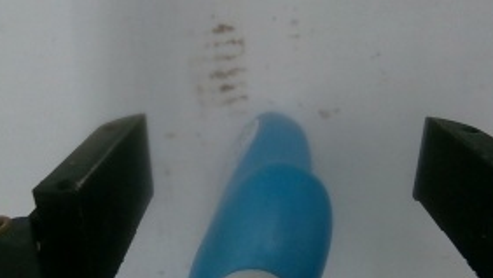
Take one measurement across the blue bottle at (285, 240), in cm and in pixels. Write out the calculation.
Actual span ≈ 4.9 cm
Opposite edges: (215, 214), (325, 255)
Span in the image = √((325 − 215)² + (255 − 214)²) = 117 px
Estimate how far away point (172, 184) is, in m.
0.317
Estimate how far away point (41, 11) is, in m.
0.293
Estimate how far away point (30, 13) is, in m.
0.294
